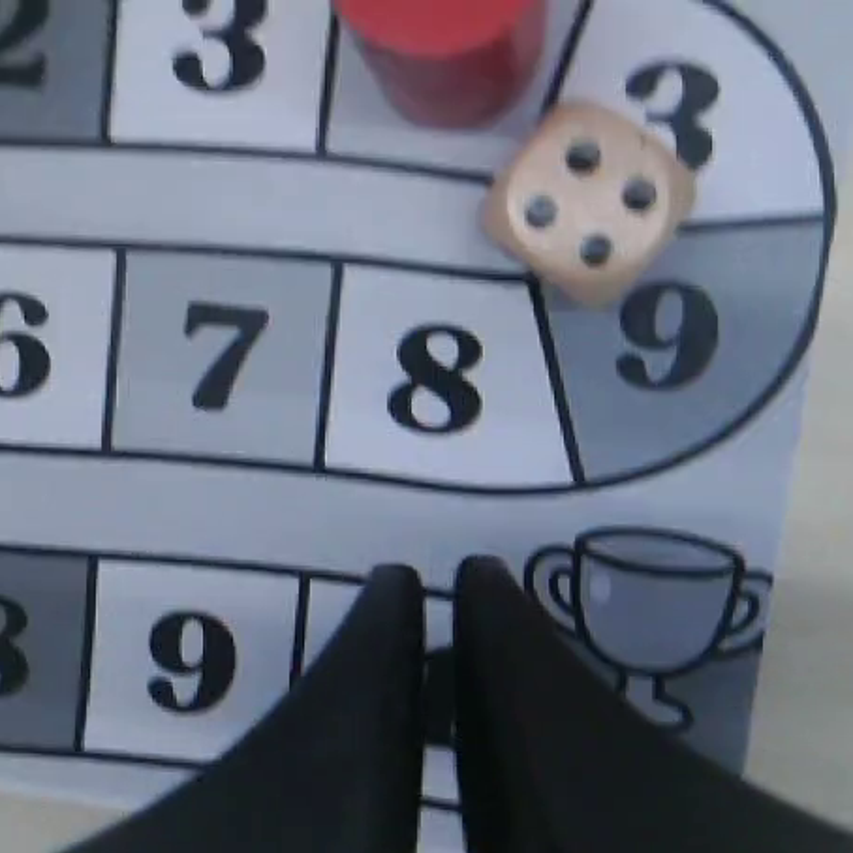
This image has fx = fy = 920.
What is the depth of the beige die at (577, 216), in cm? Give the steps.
Physical span: about 2.8 cm
Endpoints: (537, 271), (643, 129)
Apparent span = sqrt((643 - 537)^2 + (271 - 129)^2) = 177 px
Distance = focal length * physical span / apparent span = 920 * 2.8 / 177 = 14.6 cm
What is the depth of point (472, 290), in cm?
18.6
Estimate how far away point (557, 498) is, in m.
0.189
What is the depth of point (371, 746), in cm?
7.3
